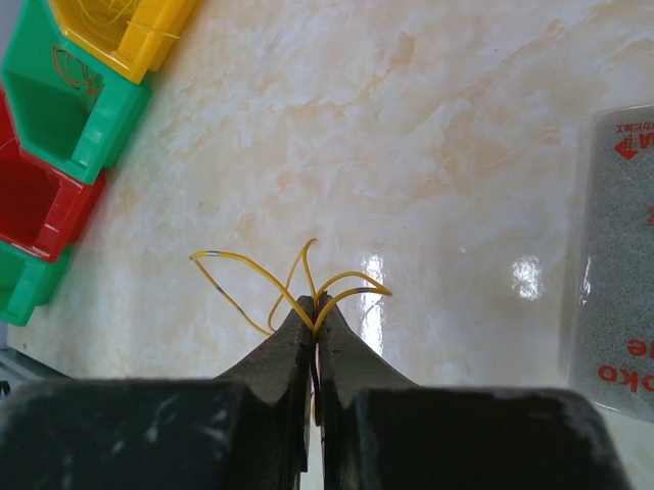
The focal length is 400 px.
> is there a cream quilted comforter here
No.
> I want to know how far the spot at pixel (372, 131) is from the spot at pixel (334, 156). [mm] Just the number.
30
